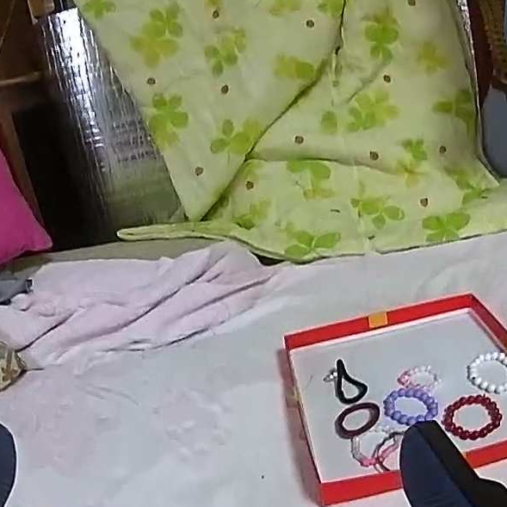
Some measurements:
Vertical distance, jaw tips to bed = 31.0 cm
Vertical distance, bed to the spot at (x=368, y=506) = 0.0 cm
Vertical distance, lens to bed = 39.5 cm
